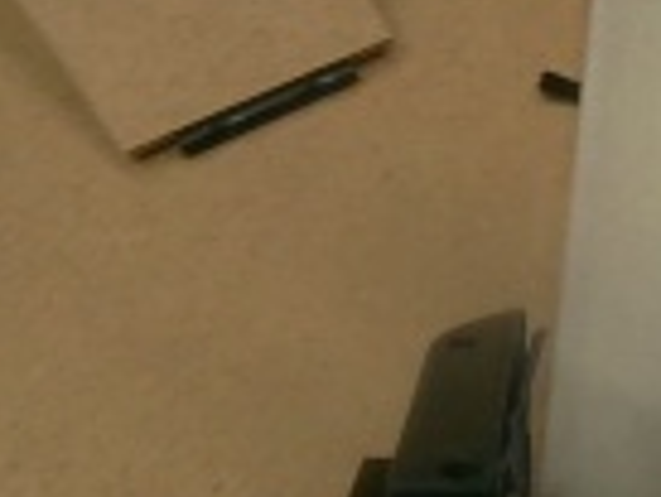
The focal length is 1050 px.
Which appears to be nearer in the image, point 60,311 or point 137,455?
point 137,455

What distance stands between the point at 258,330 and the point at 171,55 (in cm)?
5.7

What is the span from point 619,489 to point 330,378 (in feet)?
0.14

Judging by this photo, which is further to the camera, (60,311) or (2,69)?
(2,69)

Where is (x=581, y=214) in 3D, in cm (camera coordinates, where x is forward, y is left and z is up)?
(14.6, -3.5, 0.5)

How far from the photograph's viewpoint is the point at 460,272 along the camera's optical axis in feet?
0.49

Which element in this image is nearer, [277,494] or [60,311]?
[277,494]

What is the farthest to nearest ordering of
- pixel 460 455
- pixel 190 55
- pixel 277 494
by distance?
pixel 190 55 > pixel 277 494 > pixel 460 455

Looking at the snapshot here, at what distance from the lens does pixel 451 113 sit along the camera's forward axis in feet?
0.56

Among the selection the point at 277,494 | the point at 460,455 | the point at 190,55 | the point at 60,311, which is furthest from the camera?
the point at 190,55

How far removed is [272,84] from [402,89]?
0.068 feet

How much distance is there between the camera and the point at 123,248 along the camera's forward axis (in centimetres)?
16.4

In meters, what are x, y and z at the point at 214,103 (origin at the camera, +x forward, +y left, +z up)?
(0.177, 0.017, 0.023)

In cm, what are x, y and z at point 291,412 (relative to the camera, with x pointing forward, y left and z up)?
(13.4, 0.4, -2.1)

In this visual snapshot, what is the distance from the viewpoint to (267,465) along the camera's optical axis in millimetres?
128

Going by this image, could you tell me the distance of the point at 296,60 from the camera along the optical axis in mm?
178

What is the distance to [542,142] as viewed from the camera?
0.535 feet

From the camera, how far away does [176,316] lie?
150 millimetres

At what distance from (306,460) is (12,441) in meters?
0.04

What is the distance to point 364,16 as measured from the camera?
7.13 inches

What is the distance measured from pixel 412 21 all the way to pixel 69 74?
5.8 cm

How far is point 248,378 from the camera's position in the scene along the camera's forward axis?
13.9 cm

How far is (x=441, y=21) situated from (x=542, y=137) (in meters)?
0.03
